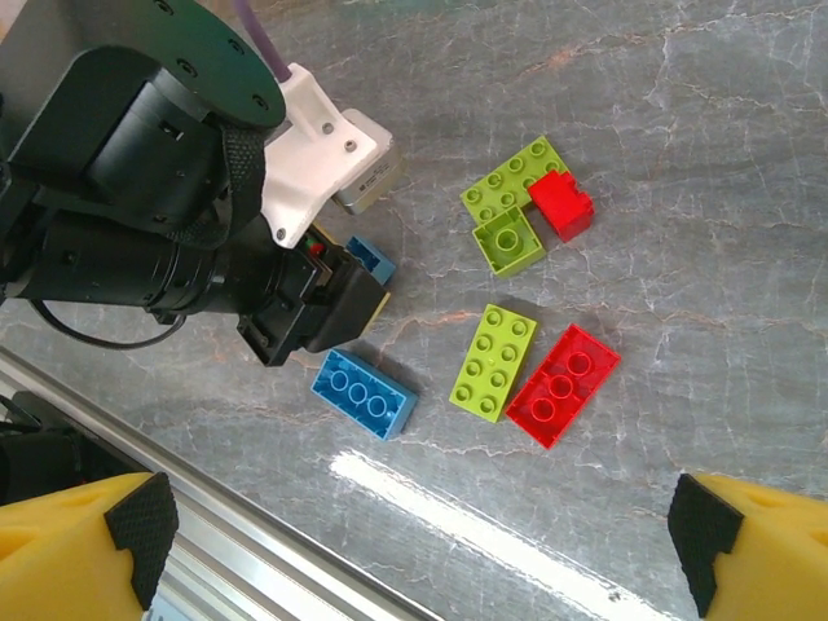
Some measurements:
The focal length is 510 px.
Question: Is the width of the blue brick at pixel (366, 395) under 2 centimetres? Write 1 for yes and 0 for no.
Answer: 0

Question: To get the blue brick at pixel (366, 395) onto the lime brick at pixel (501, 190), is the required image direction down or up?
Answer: up

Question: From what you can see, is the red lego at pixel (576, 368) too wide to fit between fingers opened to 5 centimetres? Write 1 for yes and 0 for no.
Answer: 0

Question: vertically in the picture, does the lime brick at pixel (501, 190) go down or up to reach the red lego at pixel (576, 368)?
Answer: down

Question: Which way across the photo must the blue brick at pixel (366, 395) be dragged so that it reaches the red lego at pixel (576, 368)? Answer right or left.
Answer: right

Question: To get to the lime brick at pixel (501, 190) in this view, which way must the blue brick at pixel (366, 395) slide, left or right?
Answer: right

